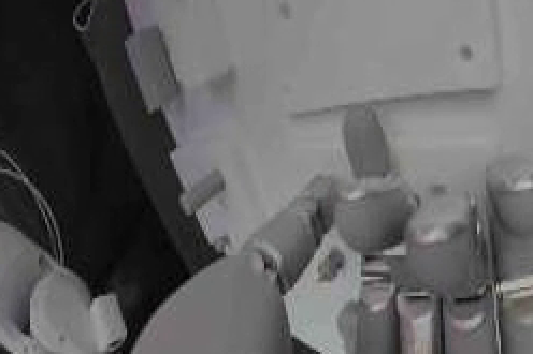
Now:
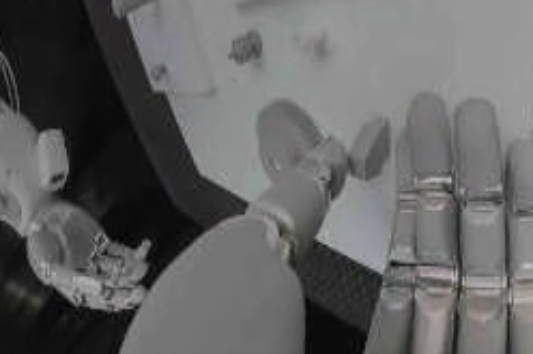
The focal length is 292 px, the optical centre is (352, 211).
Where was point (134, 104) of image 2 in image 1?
[175, 229]
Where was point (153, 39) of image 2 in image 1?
[212, 212]
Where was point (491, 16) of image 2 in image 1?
out of view
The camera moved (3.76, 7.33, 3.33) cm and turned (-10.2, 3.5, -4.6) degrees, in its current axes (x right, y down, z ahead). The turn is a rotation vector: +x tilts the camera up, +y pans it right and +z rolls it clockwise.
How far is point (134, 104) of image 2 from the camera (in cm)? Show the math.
In image 1: (175, 229)
Lens distortion: too large to triangulate
Depth ≈ 44.4 cm
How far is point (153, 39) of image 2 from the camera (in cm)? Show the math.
In image 1: (212, 212)
Lens distortion: too large to triangulate
Depth ≈ 22.2 cm
